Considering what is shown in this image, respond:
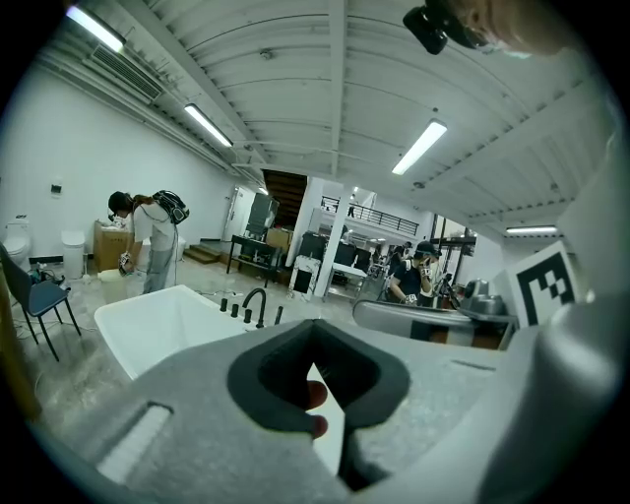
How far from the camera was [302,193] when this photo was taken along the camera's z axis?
4203mm

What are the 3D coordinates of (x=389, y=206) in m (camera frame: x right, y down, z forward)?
(4.327, -2.604, 8.237)

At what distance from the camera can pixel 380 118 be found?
1.447 meters

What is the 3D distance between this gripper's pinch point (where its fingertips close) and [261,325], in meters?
0.967

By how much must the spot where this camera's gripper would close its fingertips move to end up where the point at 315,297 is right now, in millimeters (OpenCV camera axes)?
(-48, 990, 2990)

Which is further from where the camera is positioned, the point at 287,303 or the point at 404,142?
the point at 287,303

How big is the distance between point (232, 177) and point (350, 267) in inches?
186.05

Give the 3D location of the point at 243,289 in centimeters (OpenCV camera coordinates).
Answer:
(-136.3, 75.1, 253.1)

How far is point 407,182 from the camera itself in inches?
110.34

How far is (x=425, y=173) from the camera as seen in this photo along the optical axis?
7.262 ft

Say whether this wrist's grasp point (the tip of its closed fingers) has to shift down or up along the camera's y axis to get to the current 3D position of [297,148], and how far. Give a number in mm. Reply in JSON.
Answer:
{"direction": "up", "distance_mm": 2113}

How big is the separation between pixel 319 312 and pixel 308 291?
45.9cm

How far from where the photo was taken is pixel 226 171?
394.5cm

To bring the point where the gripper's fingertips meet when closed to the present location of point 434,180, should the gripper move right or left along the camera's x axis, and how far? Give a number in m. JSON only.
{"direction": "right", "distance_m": 2.223}

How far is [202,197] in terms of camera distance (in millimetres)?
3359

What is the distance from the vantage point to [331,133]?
79.20 inches

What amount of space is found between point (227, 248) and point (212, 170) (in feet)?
7.773

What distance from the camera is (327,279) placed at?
126.43 inches

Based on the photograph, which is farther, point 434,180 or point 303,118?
point 434,180

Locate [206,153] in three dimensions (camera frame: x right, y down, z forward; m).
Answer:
(-2.546, -2.214, 2.573)

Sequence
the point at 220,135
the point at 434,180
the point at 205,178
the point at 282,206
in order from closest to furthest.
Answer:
the point at 220,135 → the point at 434,180 → the point at 205,178 → the point at 282,206

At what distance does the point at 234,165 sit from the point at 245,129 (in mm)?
1637

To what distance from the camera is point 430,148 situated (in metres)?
1.579

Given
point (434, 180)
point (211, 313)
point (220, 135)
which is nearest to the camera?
point (211, 313)

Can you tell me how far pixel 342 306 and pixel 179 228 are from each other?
431.4 centimetres

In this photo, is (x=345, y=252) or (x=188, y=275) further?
(x=345, y=252)

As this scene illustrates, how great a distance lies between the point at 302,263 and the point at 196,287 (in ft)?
6.288
